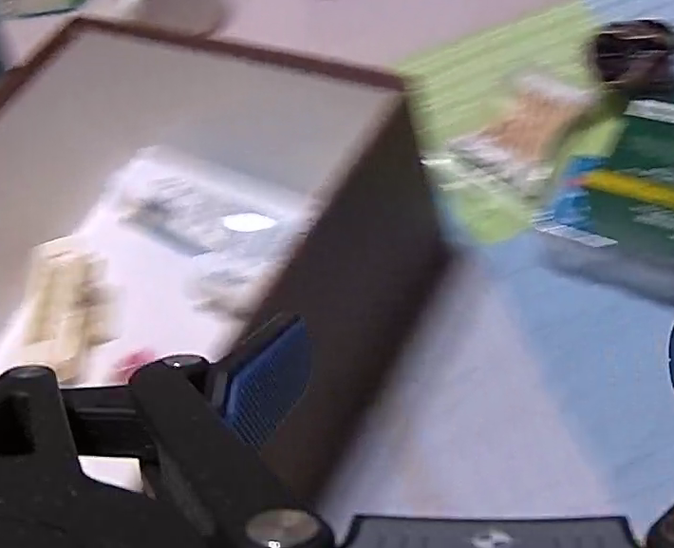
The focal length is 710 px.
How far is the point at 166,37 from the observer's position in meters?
0.360

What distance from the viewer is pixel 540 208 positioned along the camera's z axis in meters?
0.370

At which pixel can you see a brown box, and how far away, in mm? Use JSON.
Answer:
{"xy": [372, 214], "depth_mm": 290}

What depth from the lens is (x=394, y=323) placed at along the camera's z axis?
1.105 feet

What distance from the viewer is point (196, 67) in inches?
14.39

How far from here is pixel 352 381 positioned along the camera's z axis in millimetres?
317

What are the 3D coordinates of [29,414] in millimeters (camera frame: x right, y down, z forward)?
(-44, 21, 93)

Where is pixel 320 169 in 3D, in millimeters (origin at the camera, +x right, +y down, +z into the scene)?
(-9, -56, 384)

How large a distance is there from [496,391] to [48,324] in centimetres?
25.5

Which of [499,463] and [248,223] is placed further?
[248,223]

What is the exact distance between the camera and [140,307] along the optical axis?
411 millimetres

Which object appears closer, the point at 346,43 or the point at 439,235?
the point at 439,235

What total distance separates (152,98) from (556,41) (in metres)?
0.269

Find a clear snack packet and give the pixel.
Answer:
(533, 128)

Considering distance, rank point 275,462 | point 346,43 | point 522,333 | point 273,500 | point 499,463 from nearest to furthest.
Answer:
point 273,500, point 275,462, point 499,463, point 522,333, point 346,43

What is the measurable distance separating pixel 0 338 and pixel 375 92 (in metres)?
0.298

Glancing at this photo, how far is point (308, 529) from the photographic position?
6.7 centimetres

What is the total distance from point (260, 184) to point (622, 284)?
225mm

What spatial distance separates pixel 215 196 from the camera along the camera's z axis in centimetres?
41.7
